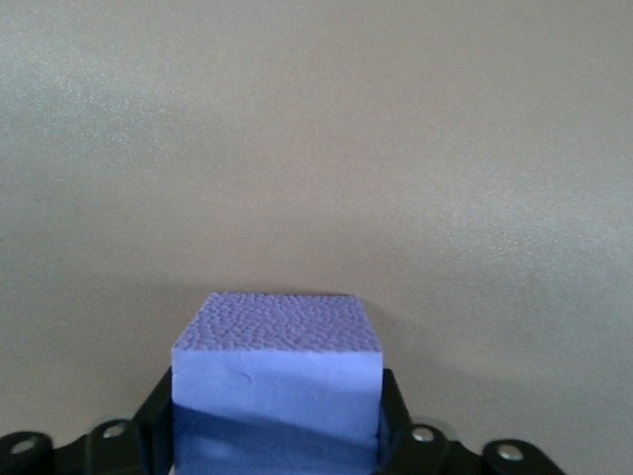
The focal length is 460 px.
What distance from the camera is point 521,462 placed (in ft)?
0.333

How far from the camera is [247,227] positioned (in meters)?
0.180

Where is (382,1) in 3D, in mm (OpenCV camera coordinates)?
(25, -91, 172)

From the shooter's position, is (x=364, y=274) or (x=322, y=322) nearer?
(x=322, y=322)

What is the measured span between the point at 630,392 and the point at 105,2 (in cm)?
26.5

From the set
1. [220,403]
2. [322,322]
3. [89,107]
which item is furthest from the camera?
[89,107]

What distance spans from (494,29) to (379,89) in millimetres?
50

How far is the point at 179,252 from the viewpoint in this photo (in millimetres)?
179

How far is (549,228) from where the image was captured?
18.5 centimetres

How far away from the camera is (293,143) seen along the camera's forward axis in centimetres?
17.7

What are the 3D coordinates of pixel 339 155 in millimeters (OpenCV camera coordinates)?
(9, -32, 178)

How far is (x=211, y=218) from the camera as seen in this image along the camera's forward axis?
0.586 ft

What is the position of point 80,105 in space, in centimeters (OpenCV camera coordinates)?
(-9.1, -5.1, 17.2)

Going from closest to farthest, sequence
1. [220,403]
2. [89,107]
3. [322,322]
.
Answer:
[220,403]
[322,322]
[89,107]

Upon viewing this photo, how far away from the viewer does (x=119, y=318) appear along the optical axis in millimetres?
181

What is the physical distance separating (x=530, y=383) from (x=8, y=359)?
216mm

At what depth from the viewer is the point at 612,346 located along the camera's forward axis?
0.192m

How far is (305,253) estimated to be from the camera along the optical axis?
0.182 m

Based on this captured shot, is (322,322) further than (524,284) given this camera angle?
No

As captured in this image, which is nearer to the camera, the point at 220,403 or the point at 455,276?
the point at 220,403

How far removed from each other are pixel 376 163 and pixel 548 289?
0.088m

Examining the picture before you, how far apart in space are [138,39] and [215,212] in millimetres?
72

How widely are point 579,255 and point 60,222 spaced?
21.0cm
